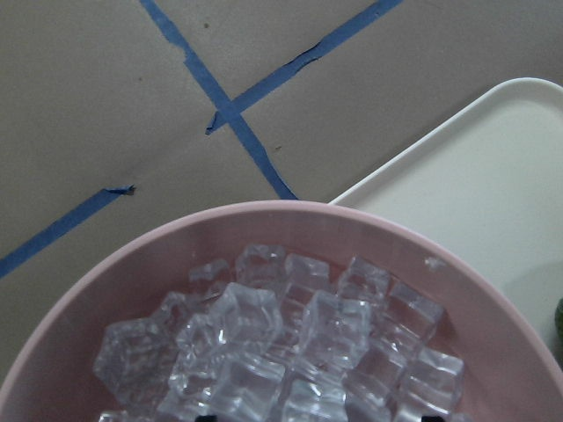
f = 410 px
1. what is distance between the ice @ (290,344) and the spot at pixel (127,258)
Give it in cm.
7.7 centimeters
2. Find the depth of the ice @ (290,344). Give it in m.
0.174 meters
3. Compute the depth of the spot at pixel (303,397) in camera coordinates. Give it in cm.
16.5 centimeters
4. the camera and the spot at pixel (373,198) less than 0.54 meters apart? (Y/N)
Y
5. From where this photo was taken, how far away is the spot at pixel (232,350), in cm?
17.0 centimeters
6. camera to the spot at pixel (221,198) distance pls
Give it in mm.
247 millimeters
